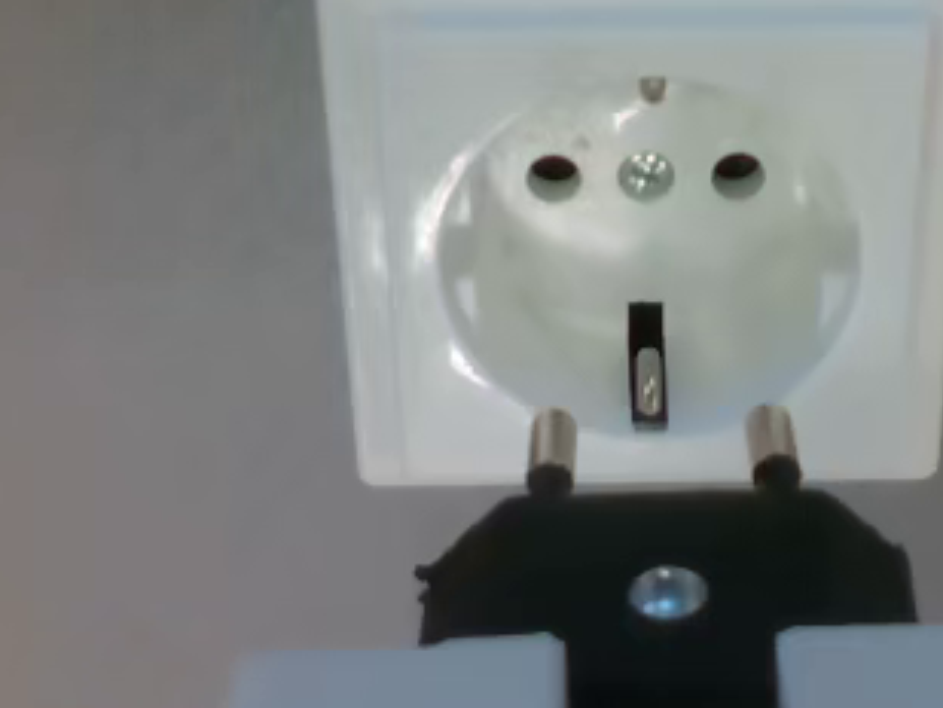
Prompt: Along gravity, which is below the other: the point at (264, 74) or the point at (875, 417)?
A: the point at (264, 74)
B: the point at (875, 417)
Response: A

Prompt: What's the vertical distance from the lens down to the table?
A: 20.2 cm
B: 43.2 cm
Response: A

